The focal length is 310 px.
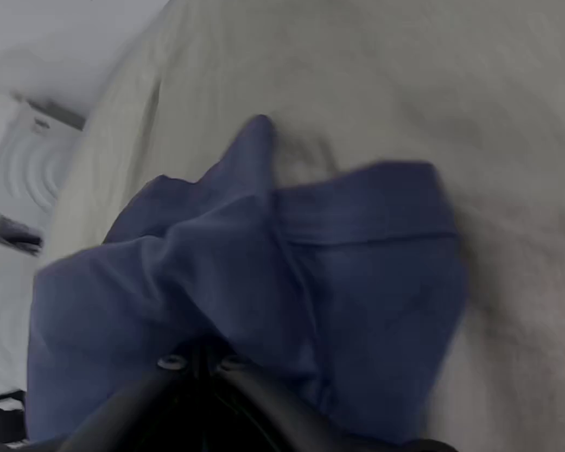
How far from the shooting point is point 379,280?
3.59 inches

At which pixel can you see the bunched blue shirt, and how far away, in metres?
(253,274), 0.108 metres

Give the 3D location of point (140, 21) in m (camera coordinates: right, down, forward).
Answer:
(-0.497, -0.776, 0.903)

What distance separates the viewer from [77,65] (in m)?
1.00

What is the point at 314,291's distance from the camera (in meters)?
0.10

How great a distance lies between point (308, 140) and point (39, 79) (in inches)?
61.15

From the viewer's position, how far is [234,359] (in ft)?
0.29

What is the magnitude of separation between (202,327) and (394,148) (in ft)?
0.31

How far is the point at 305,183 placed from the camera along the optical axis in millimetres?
121

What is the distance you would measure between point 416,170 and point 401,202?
0.037ft

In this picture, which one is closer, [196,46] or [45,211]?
[196,46]

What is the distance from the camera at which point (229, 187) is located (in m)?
0.14

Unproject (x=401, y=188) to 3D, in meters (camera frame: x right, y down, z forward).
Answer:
(0.038, -0.011, 0.094)

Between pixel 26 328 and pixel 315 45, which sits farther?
pixel 26 328

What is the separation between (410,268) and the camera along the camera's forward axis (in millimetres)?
86

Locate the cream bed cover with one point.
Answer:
(479, 16)

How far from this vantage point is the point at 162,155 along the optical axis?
0.23m

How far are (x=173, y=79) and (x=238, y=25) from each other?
109 mm

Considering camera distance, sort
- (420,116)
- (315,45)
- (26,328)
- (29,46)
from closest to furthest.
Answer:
(420,116)
(315,45)
(26,328)
(29,46)
